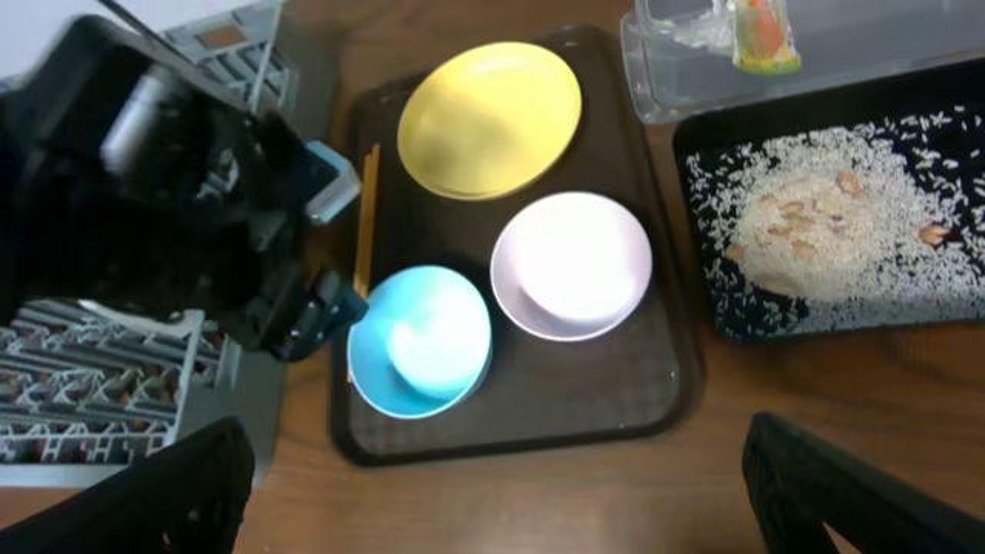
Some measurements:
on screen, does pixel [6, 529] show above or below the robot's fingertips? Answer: Below
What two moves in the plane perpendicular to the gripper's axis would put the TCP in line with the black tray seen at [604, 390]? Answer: Right by 8.6 cm; down by 16.5 cm
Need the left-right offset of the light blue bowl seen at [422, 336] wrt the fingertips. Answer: Left by 5.9 cm
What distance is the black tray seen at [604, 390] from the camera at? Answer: 37.7 cm
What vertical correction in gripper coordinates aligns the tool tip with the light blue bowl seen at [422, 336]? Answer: Down by 15.9 cm
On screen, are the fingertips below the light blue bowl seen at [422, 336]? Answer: Yes
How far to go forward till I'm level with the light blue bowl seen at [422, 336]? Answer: 30.2 cm
